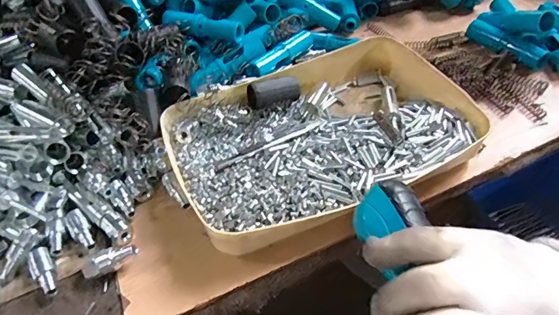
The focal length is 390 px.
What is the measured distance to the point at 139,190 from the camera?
1.435 feet

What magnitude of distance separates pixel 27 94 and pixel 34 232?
0.194m

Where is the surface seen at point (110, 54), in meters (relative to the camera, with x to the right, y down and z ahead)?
(-0.207, -0.126, 0.475)

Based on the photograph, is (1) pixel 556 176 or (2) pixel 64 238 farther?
(1) pixel 556 176

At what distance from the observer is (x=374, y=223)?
0.234m

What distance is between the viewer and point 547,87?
1.694ft

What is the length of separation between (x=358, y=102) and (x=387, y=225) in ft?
1.059

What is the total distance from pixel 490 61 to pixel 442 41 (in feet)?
0.340

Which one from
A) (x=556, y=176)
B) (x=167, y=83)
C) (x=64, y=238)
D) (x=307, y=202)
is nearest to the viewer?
(x=307, y=202)

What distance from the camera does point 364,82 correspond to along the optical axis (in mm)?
549

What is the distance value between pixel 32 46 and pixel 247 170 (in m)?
0.349

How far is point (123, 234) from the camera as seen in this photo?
39.9 centimetres

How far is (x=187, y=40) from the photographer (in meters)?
0.534

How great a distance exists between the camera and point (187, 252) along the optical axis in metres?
0.392

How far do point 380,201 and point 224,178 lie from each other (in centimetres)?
19.9

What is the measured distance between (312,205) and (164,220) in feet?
0.546

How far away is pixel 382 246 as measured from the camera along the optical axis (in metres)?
0.208

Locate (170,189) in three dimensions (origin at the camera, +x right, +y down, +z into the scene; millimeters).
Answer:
(-120, 36, 428)

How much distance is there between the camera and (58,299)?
370 mm

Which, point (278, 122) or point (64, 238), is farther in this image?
point (278, 122)

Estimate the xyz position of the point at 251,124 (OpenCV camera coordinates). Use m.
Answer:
(-0.035, -0.041, 0.484)

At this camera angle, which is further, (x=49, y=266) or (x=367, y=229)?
(x=49, y=266)

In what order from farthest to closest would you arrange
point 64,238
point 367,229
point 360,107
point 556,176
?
point 556,176 → point 360,107 → point 64,238 → point 367,229
